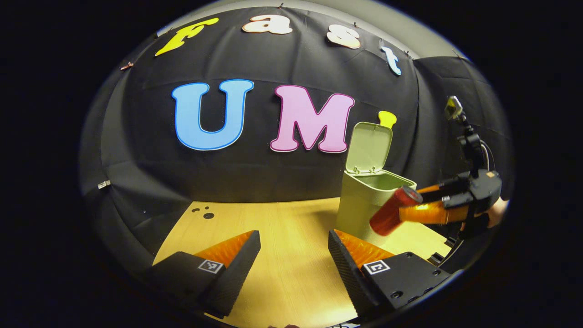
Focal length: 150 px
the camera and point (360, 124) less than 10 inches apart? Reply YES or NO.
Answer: NO
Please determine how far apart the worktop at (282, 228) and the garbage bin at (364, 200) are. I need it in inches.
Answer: 13.8 inches
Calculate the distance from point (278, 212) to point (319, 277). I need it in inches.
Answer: 16.1 inches
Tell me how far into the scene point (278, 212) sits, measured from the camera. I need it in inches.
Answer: 26.0 inches
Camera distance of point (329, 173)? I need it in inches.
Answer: 27.3 inches
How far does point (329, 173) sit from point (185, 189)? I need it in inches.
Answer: 28.3 inches
